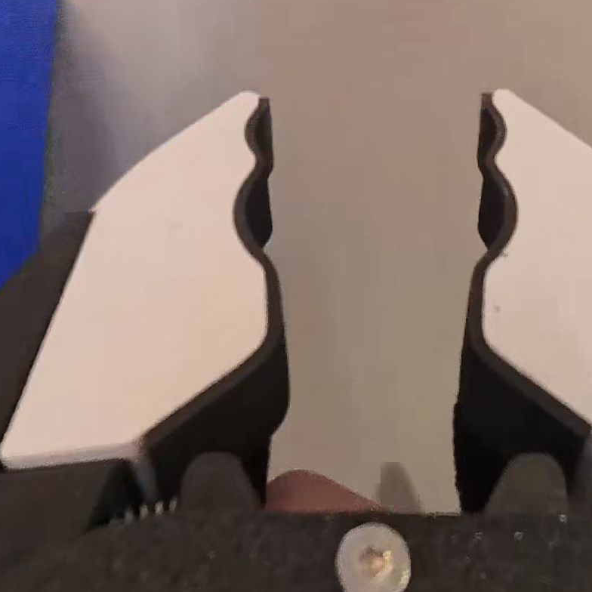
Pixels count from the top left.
Compute the depth of the surface at (x=231, y=579) in camera coordinates. (Unit: cm)
Answer: The surface at (x=231, y=579) appears at a camera distance of 5.7 cm.
Work out how far the surface at (x=370, y=262) is from the camera's viewpoint. (Unit: cm)
Answer: The depth at the surface at (x=370, y=262) is 24.0 cm.
How far into the scene is the surface at (x=453, y=189), counting from the camera? (Unit: cm)
Answer: The camera is separated from the surface at (x=453, y=189) by 25.4 cm.
Pick the nearer of the surface at (x=134, y=204) and the surface at (x=236, y=531).
Answer: The surface at (x=134, y=204) and the surface at (x=236, y=531) differ in depth, and the closer of them is the surface at (x=236, y=531).
How much is the distance from the surface at (x=453, y=189) to the surface at (x=249, y=540)? (Unit: cm)
Answer: As the crow flies, the surface at (x=453, y=189) to the surface at (x=249, y=540) is 21.9 cm.
Give the depth of the surface at (x=249, y=540) relative to the camera. (Unit: cm)
Answer: The range from the camera to the surface at (x=249, y=540) is 5.9 cm.
Say the depth of the surface at (x=408, y=559). (Unit: cm)
Answer: As far as I can tell, the surface at (x=408, y=559) is 5.6 cm from the camera.
